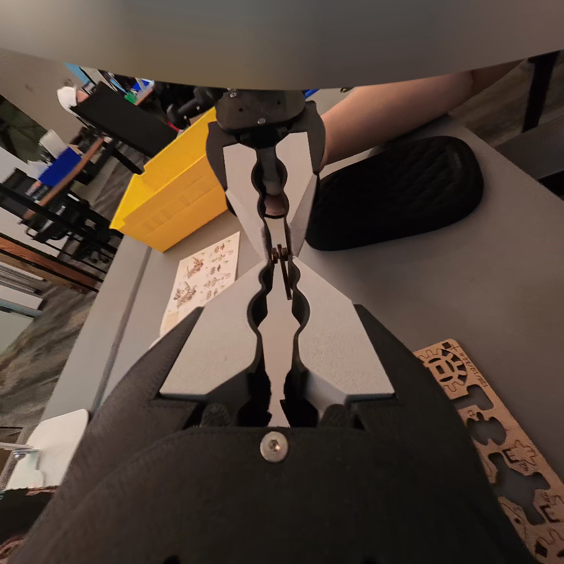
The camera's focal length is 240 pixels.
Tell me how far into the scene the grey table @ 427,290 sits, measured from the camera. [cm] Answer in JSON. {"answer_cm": 20.6}
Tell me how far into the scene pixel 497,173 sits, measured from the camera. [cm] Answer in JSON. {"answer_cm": 22.6}
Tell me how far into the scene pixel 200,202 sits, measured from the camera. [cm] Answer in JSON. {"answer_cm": 43.4}
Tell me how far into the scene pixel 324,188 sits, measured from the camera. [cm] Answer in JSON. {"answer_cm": 31.3}
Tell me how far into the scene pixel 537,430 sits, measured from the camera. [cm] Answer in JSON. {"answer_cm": 13.8}
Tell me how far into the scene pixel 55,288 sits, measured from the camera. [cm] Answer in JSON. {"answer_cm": 339.8}
